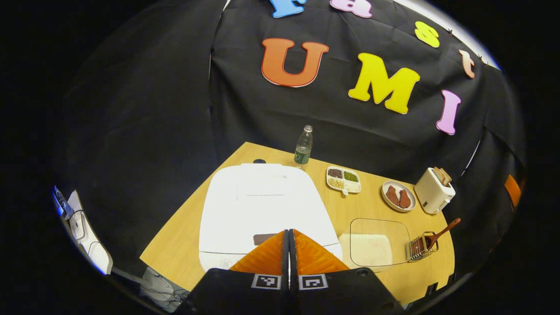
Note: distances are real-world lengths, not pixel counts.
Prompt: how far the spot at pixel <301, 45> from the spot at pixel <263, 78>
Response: Straight line: 25.0 cm.

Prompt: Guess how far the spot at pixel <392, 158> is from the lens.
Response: That's 68.9 cm.

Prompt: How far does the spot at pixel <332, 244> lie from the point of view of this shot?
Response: Somewhere near 19.4 cm.

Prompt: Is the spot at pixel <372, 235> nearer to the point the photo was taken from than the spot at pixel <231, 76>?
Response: yes

